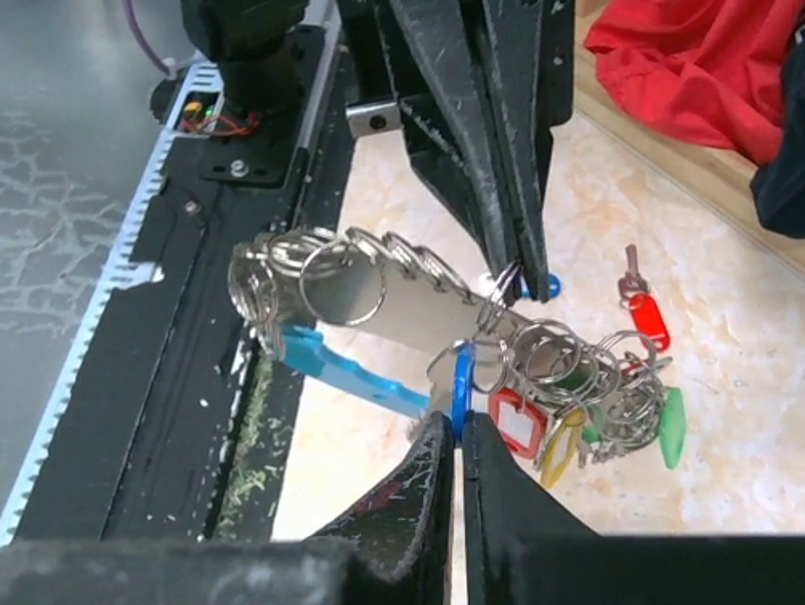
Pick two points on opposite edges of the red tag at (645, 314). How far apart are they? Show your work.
True size ≈ 4.7 cm
Opposite edges: (638, 293), (659, 351)
Size in pixels = √((659 − 638)² + (351 − 293)²) = 62 px
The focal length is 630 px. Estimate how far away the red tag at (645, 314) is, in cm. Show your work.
Distance = focal length × true size ÷ size in pixels = 630 × 4.7 ÷ 62 = 47.8 cm
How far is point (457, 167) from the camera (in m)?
0.204
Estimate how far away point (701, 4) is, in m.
0.474
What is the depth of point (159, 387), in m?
0.433
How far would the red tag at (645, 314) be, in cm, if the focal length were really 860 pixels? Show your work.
Distance = focal length × true size ÷ size in pixels = 860 × 4.7 ÷ 62 = 65.2 cm
